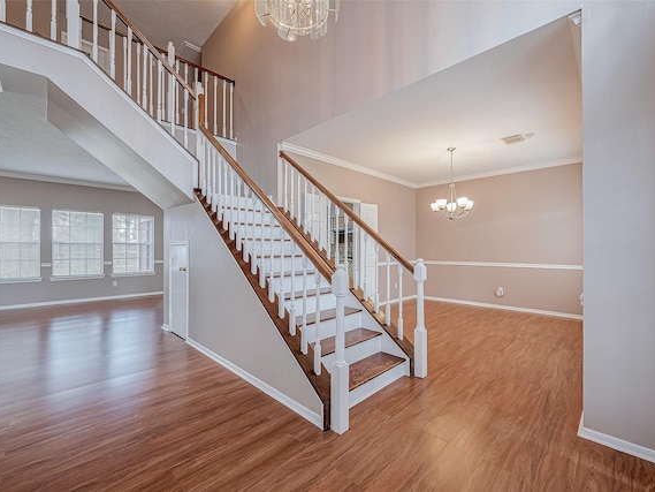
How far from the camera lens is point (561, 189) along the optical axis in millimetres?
4928

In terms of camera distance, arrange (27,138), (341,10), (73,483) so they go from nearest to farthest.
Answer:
(73,483) < (341,10) < (27,138)

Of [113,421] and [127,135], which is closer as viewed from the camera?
[113,421]

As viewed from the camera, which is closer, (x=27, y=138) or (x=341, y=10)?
(x=341, y=10)

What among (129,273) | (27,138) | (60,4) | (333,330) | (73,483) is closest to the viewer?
(73,483)

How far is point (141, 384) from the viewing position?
8.51 feet

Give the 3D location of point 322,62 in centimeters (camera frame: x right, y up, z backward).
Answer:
(-6, 217, -359)

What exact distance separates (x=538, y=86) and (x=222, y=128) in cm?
429

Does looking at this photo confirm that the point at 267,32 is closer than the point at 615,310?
No

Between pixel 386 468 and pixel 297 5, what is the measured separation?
9.85 ft

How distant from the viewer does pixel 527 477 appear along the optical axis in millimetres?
1568

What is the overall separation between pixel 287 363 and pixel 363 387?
0.62 m

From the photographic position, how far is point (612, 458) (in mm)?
1697

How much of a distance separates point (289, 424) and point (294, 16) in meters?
2.86

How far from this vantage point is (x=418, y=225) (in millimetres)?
6681

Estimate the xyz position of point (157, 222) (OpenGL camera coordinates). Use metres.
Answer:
(-4.22, 0.57, -7.47)

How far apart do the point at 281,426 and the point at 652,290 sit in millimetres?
2304

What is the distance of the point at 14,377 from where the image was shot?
8.84 ft

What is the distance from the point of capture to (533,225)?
204 inches

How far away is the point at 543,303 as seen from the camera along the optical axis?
5037 mm

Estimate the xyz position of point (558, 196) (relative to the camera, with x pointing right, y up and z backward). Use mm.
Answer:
(3775, 808, -4951)

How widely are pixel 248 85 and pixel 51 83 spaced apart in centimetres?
264

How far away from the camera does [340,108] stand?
3376 mm
